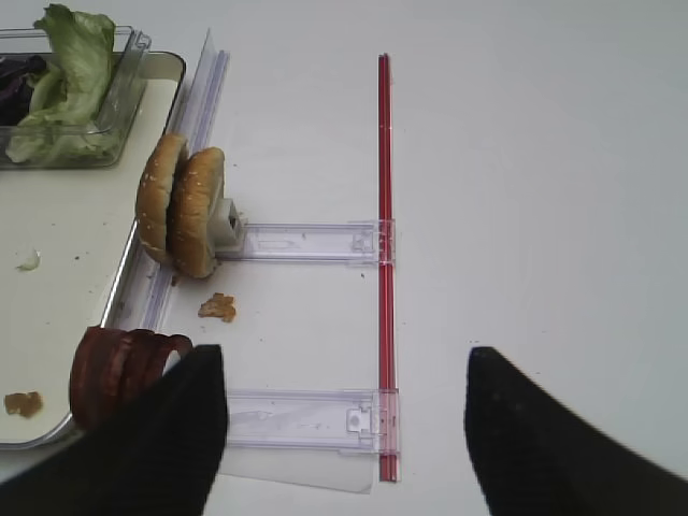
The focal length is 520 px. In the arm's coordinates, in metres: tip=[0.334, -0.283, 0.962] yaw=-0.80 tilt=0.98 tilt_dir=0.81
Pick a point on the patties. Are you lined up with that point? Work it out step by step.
Patties: at (119, 371)
Spot straight below the gripper: (365, 513)
Gap right in the image: about -0.120 m
Gap up in the image: about 0.056 m
Image right, in the arm's axes = (cos(yaw), sin(yaw)) = (cos(-0.80), sin(-0.80)) = (0.697, -0.717)
Image up, in the arm's axes = (-sin(yaw), cos(yaw)) = (0.717, 0.697)
Move = gap right * image right + gap up * image up = -0.120 * (0.697, -0.717) + 0.056 * (0.717, 0.697) = (-0.043, 0.125) m
Target = tip + move = (0.334, -0.283) + (-0.043, 0.125) = (0.291, -0.158) m
Distance to move = sqrt((-0.043)^2 + 0.125^2) = 0.132 m
Lined up (within 0.02 m)? 0.132 >= 0.02, so no
